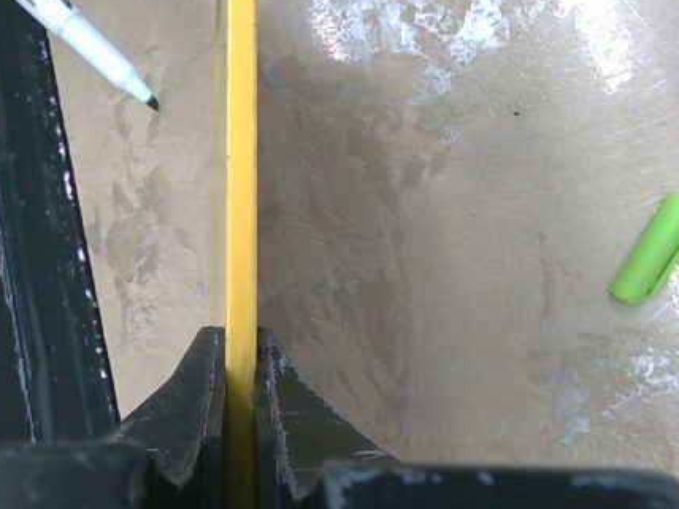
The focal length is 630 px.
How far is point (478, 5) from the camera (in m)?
0.266
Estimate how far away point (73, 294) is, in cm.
37.2
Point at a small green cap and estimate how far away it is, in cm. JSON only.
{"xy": [676, 221], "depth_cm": 21.9}
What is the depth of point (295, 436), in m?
0.082
